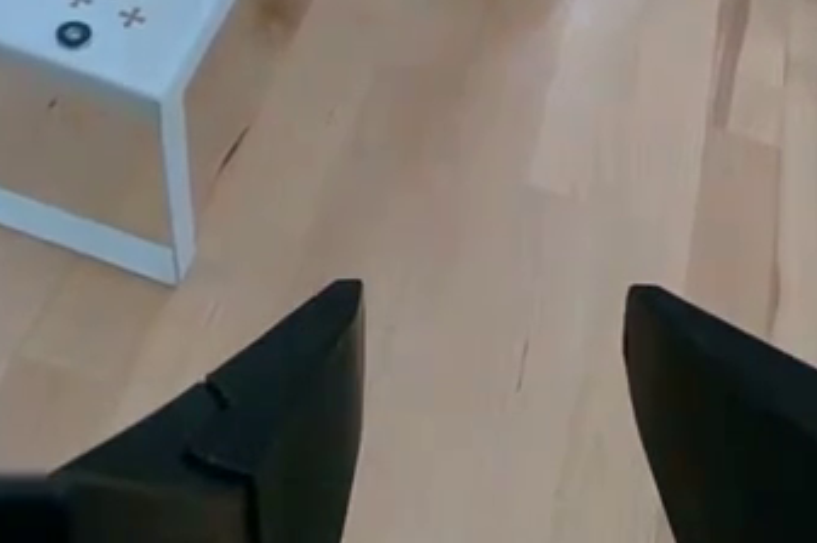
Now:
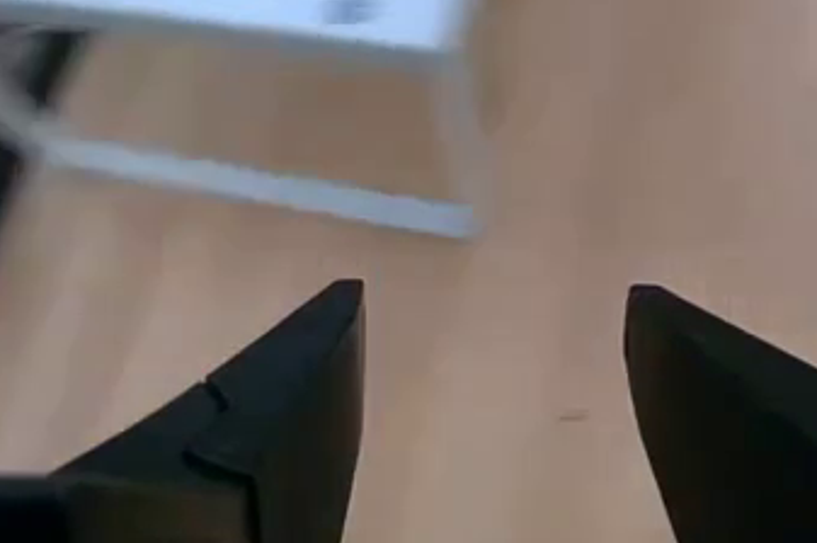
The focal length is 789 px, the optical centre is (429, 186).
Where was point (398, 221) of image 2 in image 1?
[99, 252]
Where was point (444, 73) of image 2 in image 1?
[153, 115]
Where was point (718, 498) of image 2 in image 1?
on the gripper
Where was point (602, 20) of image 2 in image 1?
[350, 94]
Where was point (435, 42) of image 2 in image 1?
[147, 82]
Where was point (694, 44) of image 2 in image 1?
[429, 136]
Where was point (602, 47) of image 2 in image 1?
[345, 120]
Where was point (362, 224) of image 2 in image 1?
[58, 248]
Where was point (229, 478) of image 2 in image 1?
on the gripper
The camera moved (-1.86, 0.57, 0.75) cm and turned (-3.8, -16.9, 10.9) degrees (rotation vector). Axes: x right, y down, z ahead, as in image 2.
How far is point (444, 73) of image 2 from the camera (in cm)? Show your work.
Same point in image 1: (153, 115)
Lens distortion: small
Corrected for the turn = (153, 115) rotated by (3.8, 16.9, -10.9) degrees = (381, 97)
Disparity in x = 381 − 444 = -63 px
Pixels from centre = 381 − 429 = -48 px
Depth = (focal length × move right − pixels from centre × move ahead) ÷ disparity = (789 × (-1.86) − (-48) × 0.75) ÷ (-63) = (-1467.54 − (-36)) ÷ (-63) = -1431.54 ÷ (-63) = 22.7 cm
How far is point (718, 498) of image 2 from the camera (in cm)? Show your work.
Same point in image 1: it moves with the camera, so can't triangulate
Estimated depth ≈ 8.0 cm
